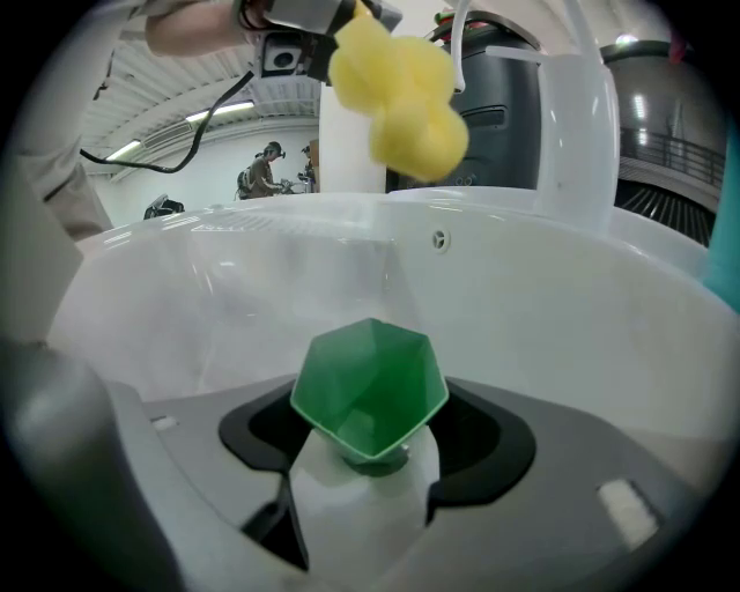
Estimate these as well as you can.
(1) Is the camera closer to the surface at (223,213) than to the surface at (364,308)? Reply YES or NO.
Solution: NO.
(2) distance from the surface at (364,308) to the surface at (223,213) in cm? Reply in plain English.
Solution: I get 36.7 centimetres.
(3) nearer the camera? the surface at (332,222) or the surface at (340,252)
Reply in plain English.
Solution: I'd say the surface at (340,252).
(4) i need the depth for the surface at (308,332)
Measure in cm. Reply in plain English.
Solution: It's 20.9 centimetres away.
